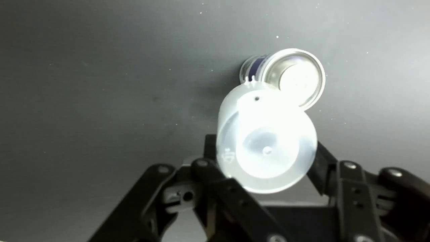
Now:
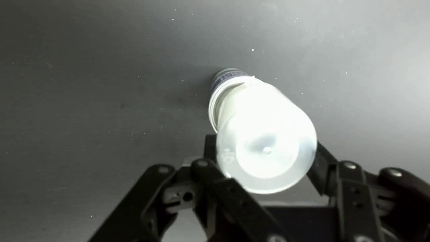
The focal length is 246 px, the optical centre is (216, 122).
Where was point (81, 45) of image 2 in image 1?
[114, 43]
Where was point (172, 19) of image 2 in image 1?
[200, 13]
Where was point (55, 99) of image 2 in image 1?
[90, 97]
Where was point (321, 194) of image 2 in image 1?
on the gripper
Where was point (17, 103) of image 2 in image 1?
[54, 102]
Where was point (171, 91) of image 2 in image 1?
[201, 82]
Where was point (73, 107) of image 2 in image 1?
[107, 103]
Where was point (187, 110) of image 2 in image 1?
[216, 99]
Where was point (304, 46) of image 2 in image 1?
[325, 31]
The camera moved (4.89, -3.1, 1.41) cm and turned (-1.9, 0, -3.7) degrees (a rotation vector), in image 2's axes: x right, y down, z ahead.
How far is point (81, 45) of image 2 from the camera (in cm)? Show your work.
In image 1: (114, 43)
Lens distortion: small
With the camera's turn undone = (114, 43) rotated by (1.9, 0, 3.7) degrees = (118, 27)
Parallax in x = 118 - 81 = 37 px
Pixels from centre = 118 - 216 = -98 px
Depth = (focal length * move right - pixels from centre * move ahead) / parallax = (246 * 4.89 - (-98) * 1.41) / 37 = (1202.94 - (-138.18)) / 37 = 1341.12 / 37 = 36.2 cm
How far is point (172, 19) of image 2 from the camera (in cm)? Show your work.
In image 1: (200, 13)
Lens distortion: small
With the camera's turn undone = (200, 13) rotated by (1.9, 0, 3.7) degrees = (207, 2)
Parallax in x = 207 - 172 = 35 px
Pixels from centre = 207 - 216 = -9 px
Depth = (focal length * move right - pixels from centre * move ahead) / parallax = (246 * 4.89 - (-9) * 1.41) / 35 = (1202.94 - (-12.69)) / 35 = 1215.63 / 35 = 34.7 cm
